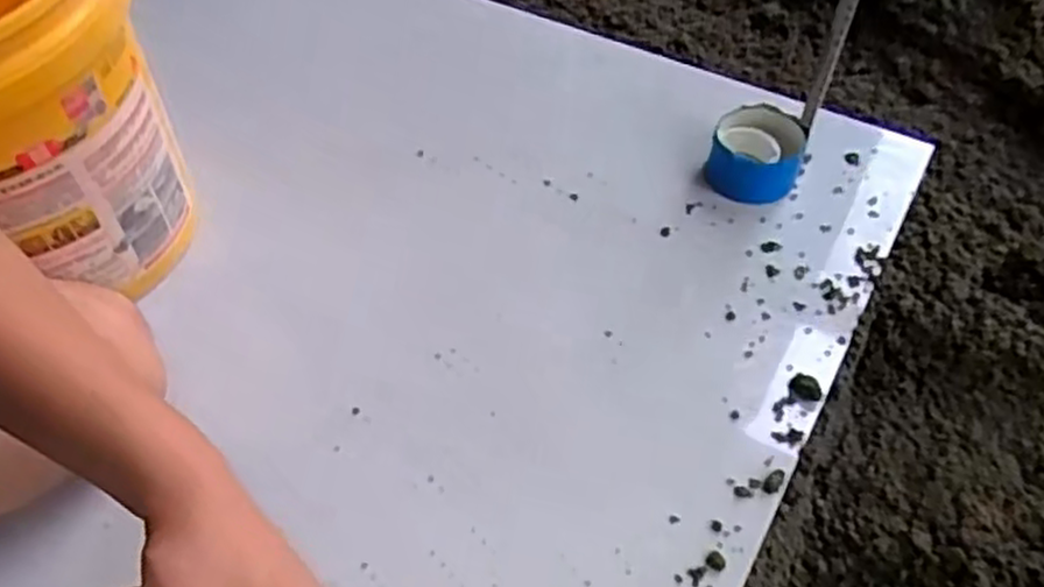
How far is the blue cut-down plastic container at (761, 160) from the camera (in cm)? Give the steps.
Opposite edges: (707, 157), (804, 156)
Actual size ~ 8.3 cm
Apparent size = sqrt((804 - 707)**2 + (157 - 156)**2) = 97 px
Focal length ~ 830 px
Distance from the camera = focal length * actual size / apparent size = 830 * 8.3 / 97 = 71.0 cm
